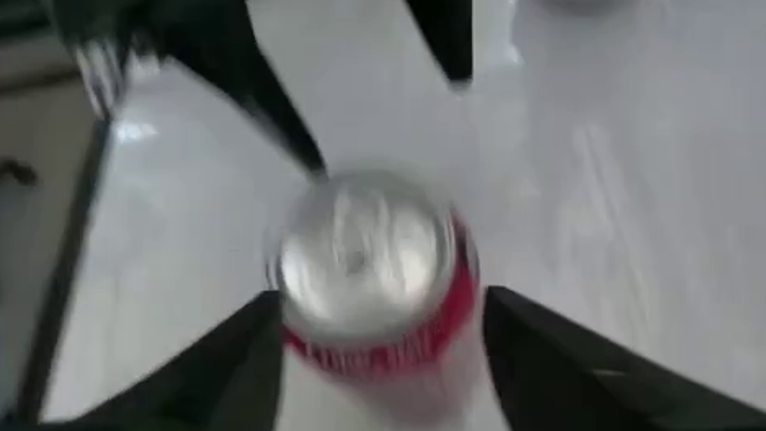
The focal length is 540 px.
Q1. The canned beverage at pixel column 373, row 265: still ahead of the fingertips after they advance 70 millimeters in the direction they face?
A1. nope

